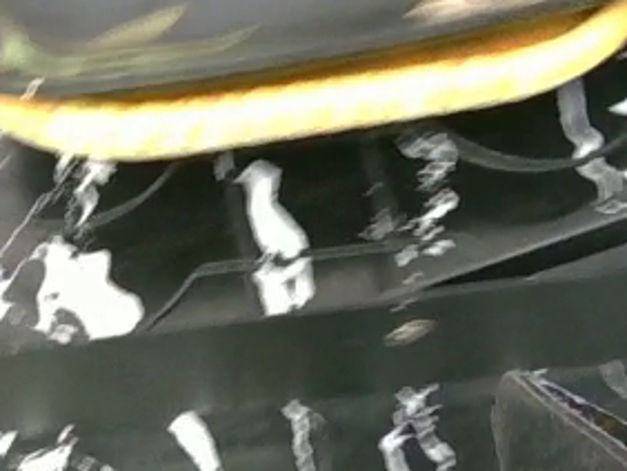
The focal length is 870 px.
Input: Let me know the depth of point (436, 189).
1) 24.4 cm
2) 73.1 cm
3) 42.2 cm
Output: 1)
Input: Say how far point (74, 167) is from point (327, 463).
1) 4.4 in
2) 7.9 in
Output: 1)
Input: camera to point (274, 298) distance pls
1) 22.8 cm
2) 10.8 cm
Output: 1)
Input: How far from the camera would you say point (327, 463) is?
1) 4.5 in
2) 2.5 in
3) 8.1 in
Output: 3)
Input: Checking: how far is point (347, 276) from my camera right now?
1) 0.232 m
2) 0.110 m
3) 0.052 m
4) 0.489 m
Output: 1)
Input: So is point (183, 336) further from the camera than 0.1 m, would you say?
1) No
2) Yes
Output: 2)
